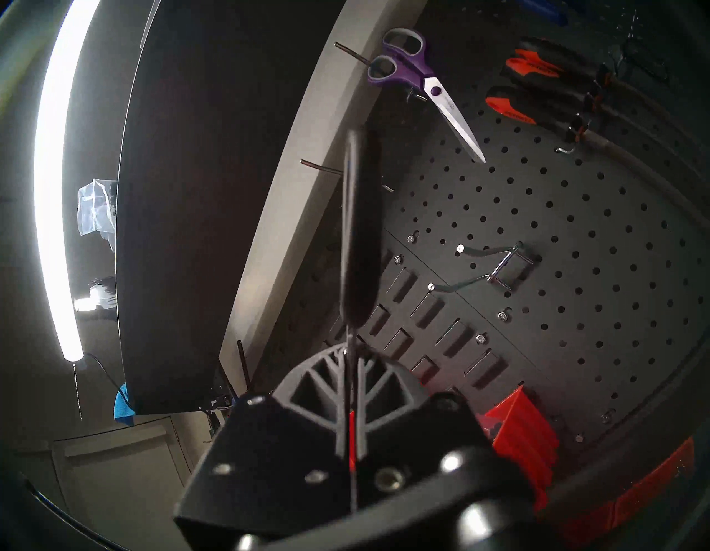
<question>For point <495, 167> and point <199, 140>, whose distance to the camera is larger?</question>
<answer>point <199, 140></answer>
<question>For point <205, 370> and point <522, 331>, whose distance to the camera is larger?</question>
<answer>point <205, 370></answer>
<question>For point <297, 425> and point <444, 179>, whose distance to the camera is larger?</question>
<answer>point <444, 179></answer>
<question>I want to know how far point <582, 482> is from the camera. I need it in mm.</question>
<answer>221</answer>
